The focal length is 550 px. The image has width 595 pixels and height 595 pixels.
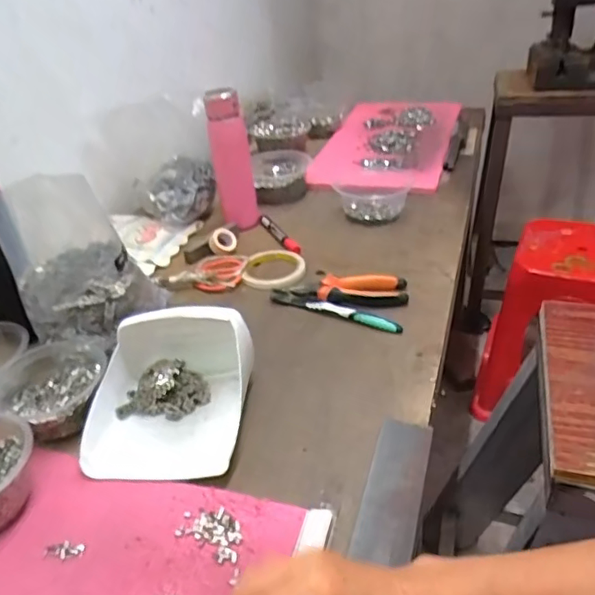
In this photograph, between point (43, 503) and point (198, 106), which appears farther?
point (198, 106)

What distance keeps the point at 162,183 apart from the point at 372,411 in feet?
1.86

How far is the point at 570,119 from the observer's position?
146.9 cm

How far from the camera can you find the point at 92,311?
608mm

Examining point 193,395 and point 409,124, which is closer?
point 193,395

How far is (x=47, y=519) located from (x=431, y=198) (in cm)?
76.9

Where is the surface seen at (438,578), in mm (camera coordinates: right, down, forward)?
(90, 180, 353)

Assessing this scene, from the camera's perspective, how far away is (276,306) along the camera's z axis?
0.73 metres

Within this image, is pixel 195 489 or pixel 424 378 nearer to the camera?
pixel 195 489

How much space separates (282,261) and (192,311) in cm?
27.8

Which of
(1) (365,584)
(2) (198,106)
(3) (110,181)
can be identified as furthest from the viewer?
(3) (110,181)

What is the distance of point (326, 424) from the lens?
553mm

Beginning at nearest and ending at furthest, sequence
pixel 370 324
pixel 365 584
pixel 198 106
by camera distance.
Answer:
pixel 365 584, pixel 370 324, pixel 198 106

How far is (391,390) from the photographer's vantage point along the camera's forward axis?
58.4 cm

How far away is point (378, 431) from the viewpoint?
0.53 m

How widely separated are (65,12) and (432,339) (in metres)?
0.73

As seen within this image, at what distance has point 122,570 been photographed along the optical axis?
0.43 m

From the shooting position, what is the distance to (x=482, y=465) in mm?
887

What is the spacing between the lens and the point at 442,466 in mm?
1340

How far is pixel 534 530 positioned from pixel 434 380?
0.19 metres

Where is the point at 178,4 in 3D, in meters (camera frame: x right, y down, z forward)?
(-0.253, -0.623, 1.171)

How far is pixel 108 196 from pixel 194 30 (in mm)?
476

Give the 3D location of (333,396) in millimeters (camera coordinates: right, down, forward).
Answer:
(38, 105, 584)
